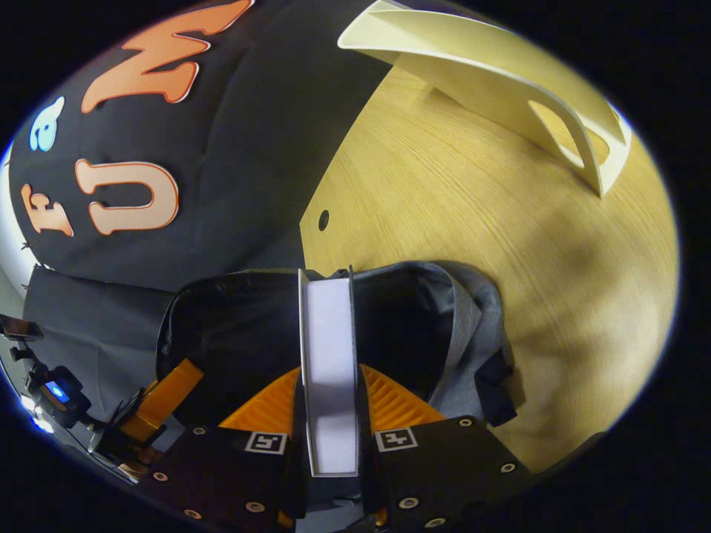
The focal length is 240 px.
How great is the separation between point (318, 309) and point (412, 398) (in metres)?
0.082

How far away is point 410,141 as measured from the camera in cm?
32.4

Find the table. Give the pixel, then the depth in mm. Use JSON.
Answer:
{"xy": [513, 223], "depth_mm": 193}

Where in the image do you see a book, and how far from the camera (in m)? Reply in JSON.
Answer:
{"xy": [330, 369], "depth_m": 0.127}

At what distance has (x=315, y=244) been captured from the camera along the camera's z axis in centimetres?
60.8

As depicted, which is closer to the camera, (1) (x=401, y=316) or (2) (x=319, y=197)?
(1) (x=401, y=316)

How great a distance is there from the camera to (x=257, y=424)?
0.072 metres

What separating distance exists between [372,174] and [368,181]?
0.019 meters

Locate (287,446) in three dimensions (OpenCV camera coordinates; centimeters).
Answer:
(-2.0, 6.9, 5.7)

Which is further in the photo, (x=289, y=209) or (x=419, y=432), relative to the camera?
(x=289, y=209)

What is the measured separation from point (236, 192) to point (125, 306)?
2.086 ft

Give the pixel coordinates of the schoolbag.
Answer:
[440,325]

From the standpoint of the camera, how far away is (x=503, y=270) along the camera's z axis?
202 mm

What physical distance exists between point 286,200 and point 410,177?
0.427 meters

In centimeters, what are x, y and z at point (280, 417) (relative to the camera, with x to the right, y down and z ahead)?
(-3.0, 7.4, 8.0)

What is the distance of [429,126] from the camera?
0.939 ft

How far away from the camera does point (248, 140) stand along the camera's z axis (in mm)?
429

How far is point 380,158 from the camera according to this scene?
0.394 metres

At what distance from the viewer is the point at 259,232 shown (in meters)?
0.712

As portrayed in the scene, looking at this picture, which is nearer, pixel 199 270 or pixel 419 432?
pixel 419 432
